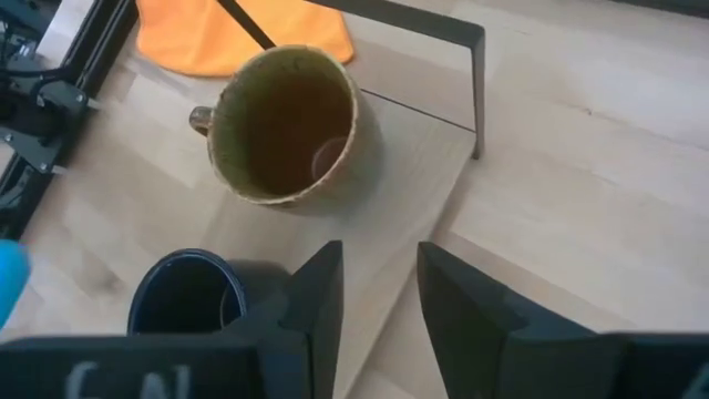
[request] Give the 3D coordinates of the brown mug relative to the camera origin, in cm, with the axis convention x right, y down, z forward.
[reply] -5.0, -5.6, 27.9
[request] Measured from the gripper fingertips, where does the handle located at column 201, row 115 sit? Use cm and the camera axes x right, y down, z forward, and give x, y, z.
[reply] -11.8, -7.8, 14.4
